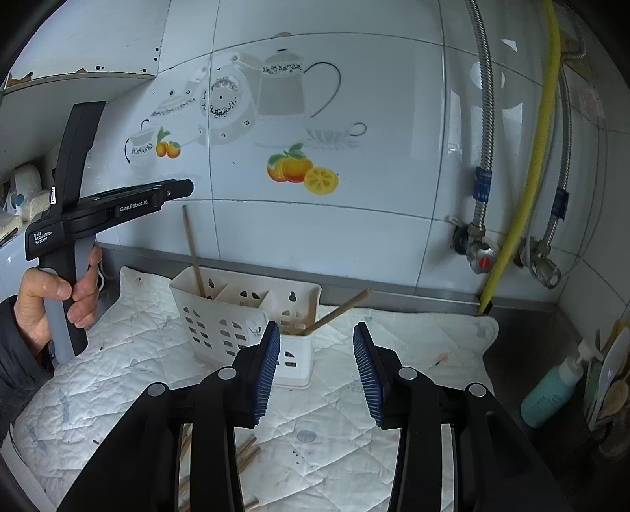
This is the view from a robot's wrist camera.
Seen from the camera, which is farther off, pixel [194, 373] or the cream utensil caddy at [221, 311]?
Pixel [194, 373]
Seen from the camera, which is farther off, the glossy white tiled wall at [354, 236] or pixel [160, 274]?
Pixel [160, 274]
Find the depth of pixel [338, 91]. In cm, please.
24.6 cm
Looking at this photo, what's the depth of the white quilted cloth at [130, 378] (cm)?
28.1 cm
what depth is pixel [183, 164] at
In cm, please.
33.5 cm
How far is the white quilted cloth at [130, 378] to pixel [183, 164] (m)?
0.366 m
